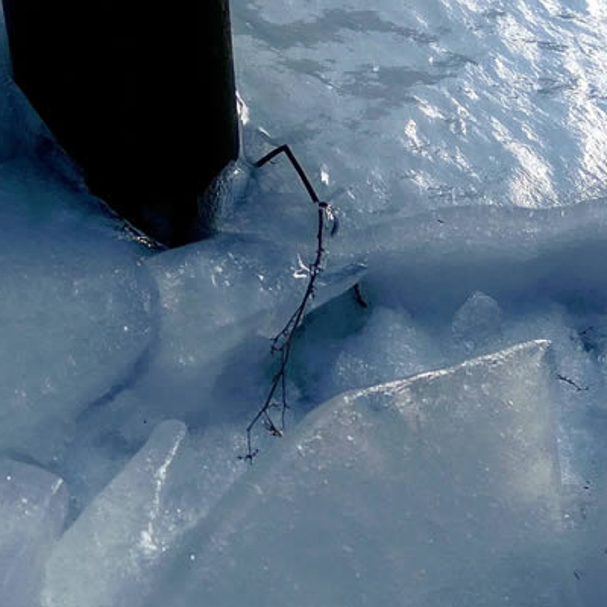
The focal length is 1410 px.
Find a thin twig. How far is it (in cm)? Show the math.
Location: (296, 316)
Edges: (252, 457), (289, 147)
Size in pixels = √((289 - 252)² + (457 - 147)²) = 312 px
Actual size ≈ 28.3 cm
Distance from the camera = focal length · actual size / size in pixels = 1410 · 28.3 / 312 = 127.9 cm
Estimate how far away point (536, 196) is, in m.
1.456
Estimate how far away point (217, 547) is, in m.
1.111
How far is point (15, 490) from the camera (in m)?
1.121
